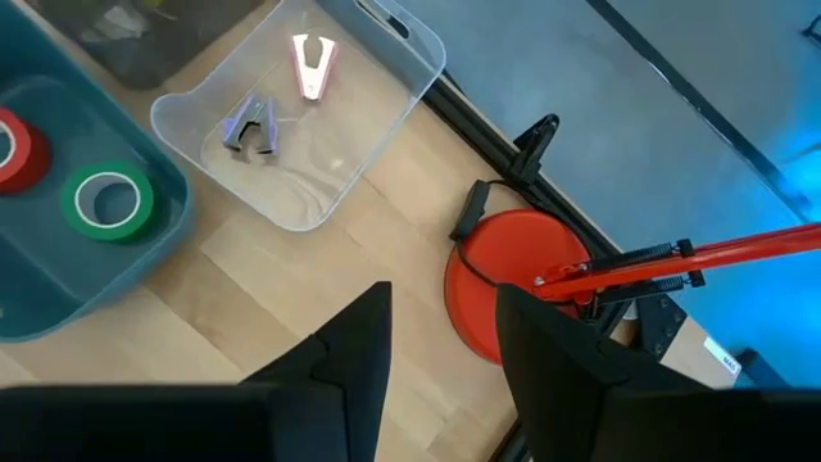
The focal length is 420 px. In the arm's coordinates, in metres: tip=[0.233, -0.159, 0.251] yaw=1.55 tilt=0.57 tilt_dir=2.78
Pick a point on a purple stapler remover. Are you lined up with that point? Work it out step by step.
Purple stapler remover: pixel (252, 125)
Spot straight below the gripper: (356, 302)
Error right in the picture: about -0.095 m
Error up in the picture: about 0.151 m
Picture right, in the arm's axes = (cos(yaw), sin(yaw)) = (cos(1.55), sin(1.55)) = (0.021, 1.000)
Picture up, in the arm's axes = (-sin(yaw), cos(yaw)) = (-1.000, 0.021)
Move = error right * picture right + error up * picture up = -0.095 * (0.021, 1.000) + 0.151 * (-1.000, 0.021) = (-0.153, -0.092) m
Goal = tip + move = (0.233, -0.159) + (-0.153, -0.092) = (0.080, -0.251) m
Distance to move = sqrt((-0.153)^2 + (-0.092)^2) = 0.179 m
Lined up (within 0.02 m)? 0.179 >= 0.02, so no
